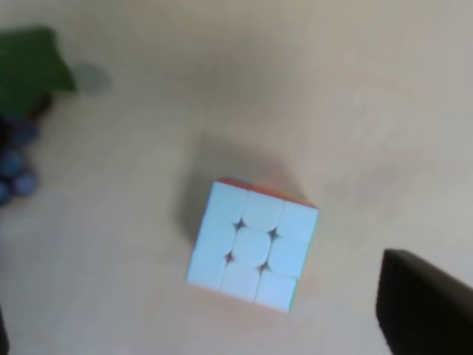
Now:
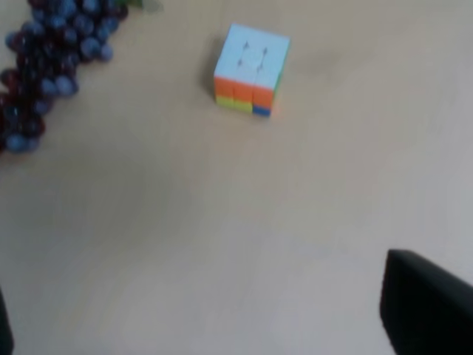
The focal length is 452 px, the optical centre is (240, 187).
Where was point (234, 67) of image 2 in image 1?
[220, 265]
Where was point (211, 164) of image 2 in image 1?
out of view
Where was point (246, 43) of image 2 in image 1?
[240, 219]
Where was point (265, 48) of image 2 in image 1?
[275, 228]
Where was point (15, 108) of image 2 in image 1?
out of view
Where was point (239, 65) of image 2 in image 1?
[228, 261]
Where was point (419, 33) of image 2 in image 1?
out of view
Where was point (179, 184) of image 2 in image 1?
out of view
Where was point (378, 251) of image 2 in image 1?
out of view
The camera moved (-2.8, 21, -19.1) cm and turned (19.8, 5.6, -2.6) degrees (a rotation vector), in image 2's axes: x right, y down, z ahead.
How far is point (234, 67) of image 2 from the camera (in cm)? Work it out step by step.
Match in image 1: (220, 265)
Lens distortion: small
With the camera's turn undone = (220, 265) rotated by (-19.8, -5.6, 2.6) degrees = (161, 443)
Parallax in y = 443 - 67 = 376 px
Pixels from centre = 443 - 187 = 256 px
Depth = (focal length · move down - pixels from centre · move ahead) / parallax = (452 · 21 - 256 · (-19.1)) / 376 = (9492 - (-4889.6)) / 376 = 14381.6 / 376 = 38.2 cm
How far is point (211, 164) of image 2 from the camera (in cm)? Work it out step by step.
Match in image 1: out of view, so can't triangulate
Depth by eye ≈ 41.4 cm
